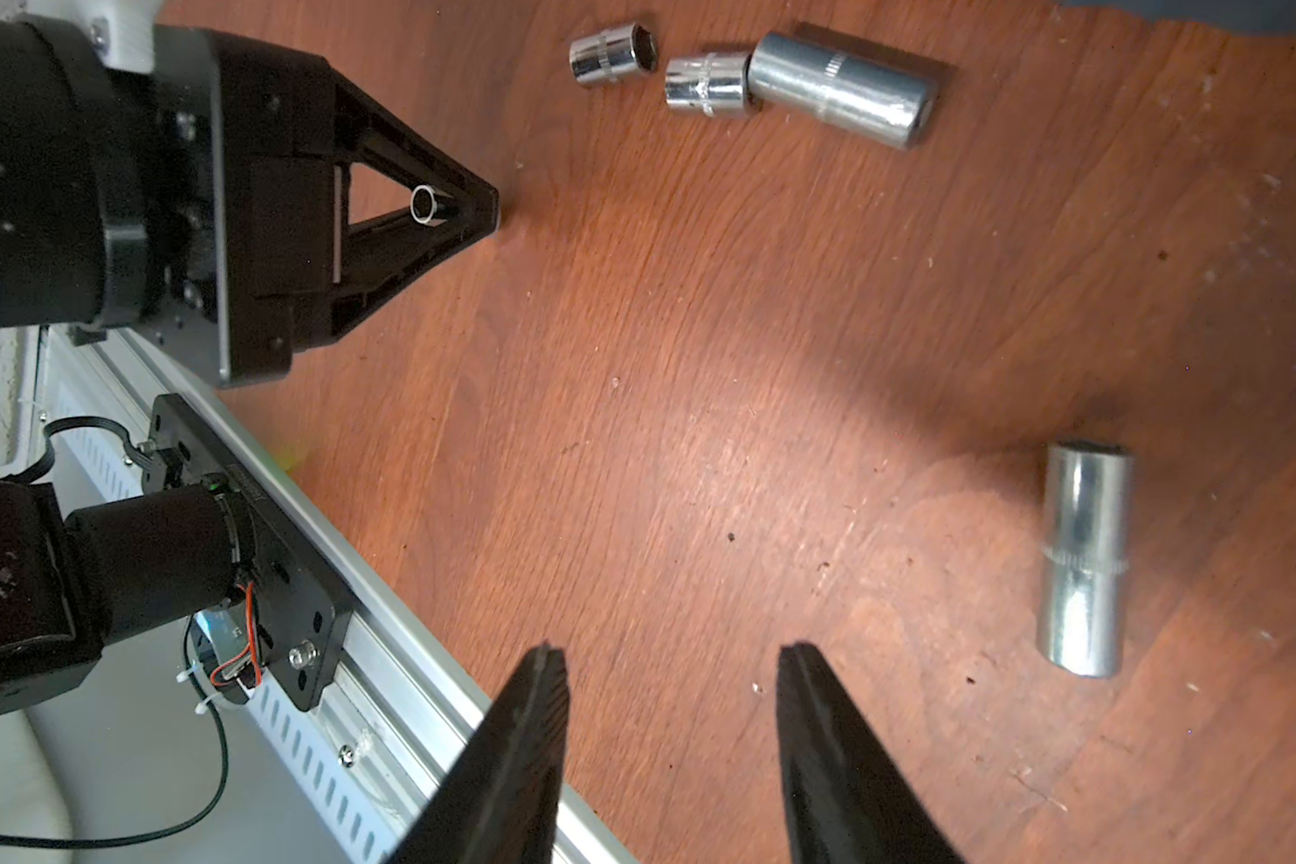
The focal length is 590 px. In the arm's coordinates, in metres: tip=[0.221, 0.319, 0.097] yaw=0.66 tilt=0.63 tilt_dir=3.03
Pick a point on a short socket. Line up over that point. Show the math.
Short socket: pixel (618, 53)
Where the gripper would land: (825, 526)
Gap right in the picture: about -0.064 m
Gap up in the picture: about 0.133 m
Picture right, in the arm's axes = (cos(yaw), sin(yaw)) = (cos(0.66), sin(0.66)) = (0.790, 0.613)
Picture up, in the arm's axes = (-sin(yaw), cos(yaw)) = (-0.613, 0.790)
Move = gap right * picture right + gap up * picture up = -0.064 * (0.790, 0.613) + 0.133 * (-0.613, 0.790) = (-0.132, 0.066) m
New position = tip + move = (0.221, 0.319) + (-0.132, 0.066) = (0.089, 0.385) m
Length of the move = sqrt((-0.132)^2 + 0.066^2) = 0.148 m
Lined up to begin with (within 0.02 m)? 0.148 >= 0.02, so no
